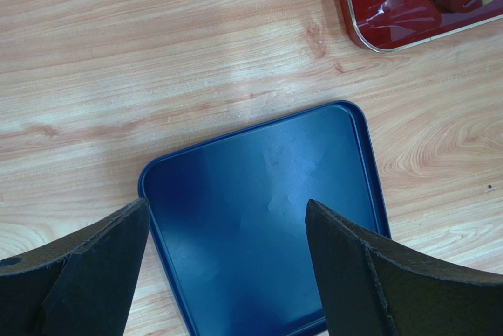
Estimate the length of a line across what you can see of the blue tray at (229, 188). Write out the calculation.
Actual span ≈ 19.2 cm
Edges: (164, 266), (382, 200)
Span in the image = √((382 − 164)² + (266 − 200)²) = 228 px
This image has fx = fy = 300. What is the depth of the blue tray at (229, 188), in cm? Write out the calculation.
Distance from the camera = focal length × actual span ÷ span in the image = 300 × 19.2 ÷ 228 = 25.3 cm
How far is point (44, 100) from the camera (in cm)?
20.7
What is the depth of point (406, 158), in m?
0.27
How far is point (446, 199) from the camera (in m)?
0.28
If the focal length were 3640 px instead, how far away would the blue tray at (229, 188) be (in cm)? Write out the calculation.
Distance from the camera = focal length × actual span ÷ span in the image = 3640 × 19.2 ÷ 228 = 306.5 cm
